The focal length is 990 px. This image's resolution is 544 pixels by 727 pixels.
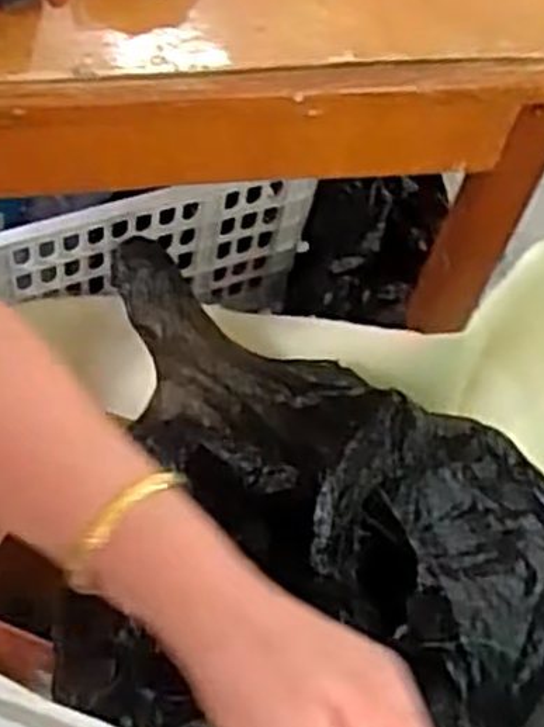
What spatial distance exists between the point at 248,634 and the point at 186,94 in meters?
0.37

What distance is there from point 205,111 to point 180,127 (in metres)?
0.02

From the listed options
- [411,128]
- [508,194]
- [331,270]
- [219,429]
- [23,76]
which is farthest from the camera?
[331,270]

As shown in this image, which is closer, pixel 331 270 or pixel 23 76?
pixel 23 76

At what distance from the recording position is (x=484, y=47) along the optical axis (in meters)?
0.66

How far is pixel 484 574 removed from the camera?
84.4 centimetres

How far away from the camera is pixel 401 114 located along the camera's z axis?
67.1 cm

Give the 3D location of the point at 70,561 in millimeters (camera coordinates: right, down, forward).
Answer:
(-84, 82, 411)

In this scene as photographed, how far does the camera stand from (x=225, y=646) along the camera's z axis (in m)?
0.37

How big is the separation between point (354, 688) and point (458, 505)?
564 millimetres

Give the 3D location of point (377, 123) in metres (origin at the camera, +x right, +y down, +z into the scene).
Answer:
(0.072, -0.164, 0.677)

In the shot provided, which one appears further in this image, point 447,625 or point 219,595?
point 447,625

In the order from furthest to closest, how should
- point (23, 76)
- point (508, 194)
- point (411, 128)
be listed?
point (508, 194) > point (411, 128) > point (23, 76)

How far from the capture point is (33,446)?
0.41 m

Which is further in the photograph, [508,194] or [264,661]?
[508,194]

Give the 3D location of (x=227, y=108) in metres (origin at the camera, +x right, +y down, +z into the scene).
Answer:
(-0.029, -0.164, 0.633)

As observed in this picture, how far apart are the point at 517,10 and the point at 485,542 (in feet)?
1.47

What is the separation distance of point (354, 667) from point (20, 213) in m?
0.68

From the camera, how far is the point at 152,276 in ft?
3.12

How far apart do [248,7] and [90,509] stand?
39.2cm

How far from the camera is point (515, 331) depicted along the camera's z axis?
1117 mm

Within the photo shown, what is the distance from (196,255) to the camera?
1.08 meters

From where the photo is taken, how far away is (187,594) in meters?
0.38
